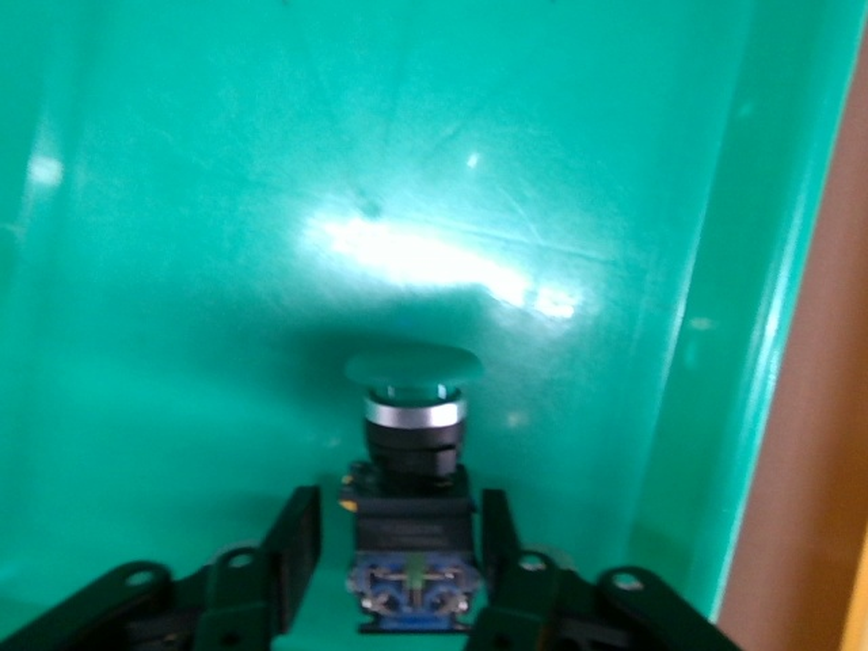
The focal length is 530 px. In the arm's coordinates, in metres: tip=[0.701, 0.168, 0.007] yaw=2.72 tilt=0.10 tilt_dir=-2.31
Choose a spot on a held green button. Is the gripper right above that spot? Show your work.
Held green button: pixel (414, 446)
Going straight down, the gripper lands at: (402, 518)
Gap right in the picture ≈ 0.004 m
Gap up in the picture ≈ 0.027 m
Picture right, in the arm's axes = (cos(yaw), sin(yaw)) = (cos(2.72), sin(2.72)) = (-0.912, 0.409)
Picture up, in the arm's axes = (-sin(yaw), cos(yaw)) = (-0.409, -0.912)
Move = gap right × picture right + gap up × picture up = 0.004 × (-0.912, 0.409) + 0.027 × (-0.409, -0.912) = (-0.015, -0.023) m
Goal = tip + move = (0.701, 0.168) + (-0.015, -0.023) = (0.686, 0.145) m
Length of the move = √((-0.015)² + (-0.023)²) = 0.027 m
Lined up (within 0.02 m)? 0.027 ≥ 0.02, so no
